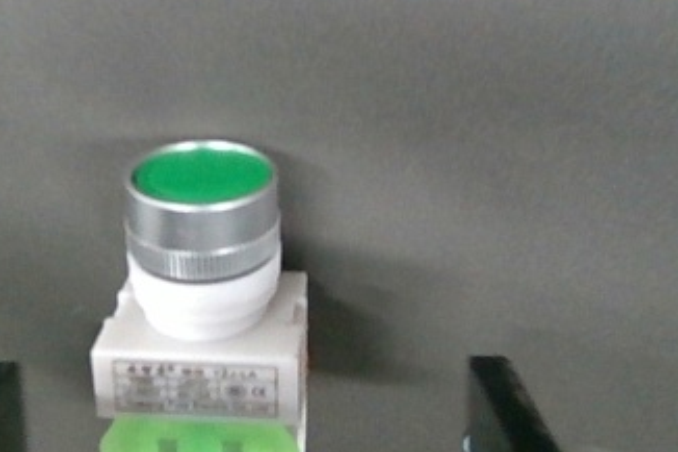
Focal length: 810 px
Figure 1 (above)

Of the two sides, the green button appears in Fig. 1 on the left.
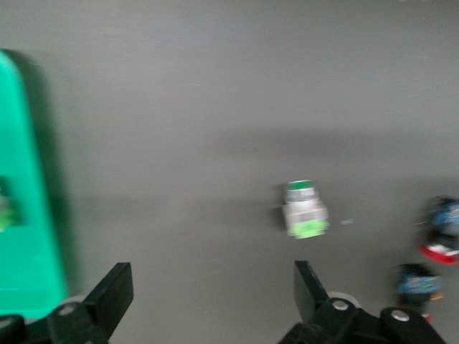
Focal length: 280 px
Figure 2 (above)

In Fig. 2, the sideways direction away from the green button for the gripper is left.
